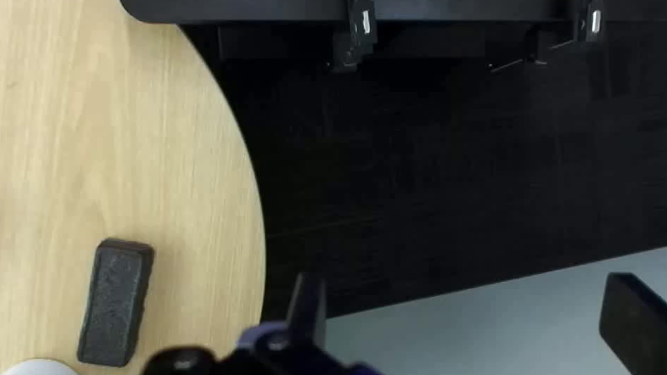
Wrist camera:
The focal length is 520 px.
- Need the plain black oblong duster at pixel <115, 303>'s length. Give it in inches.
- Roughly 5.1 in
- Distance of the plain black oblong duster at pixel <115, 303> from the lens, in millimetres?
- Roughly 516 mm
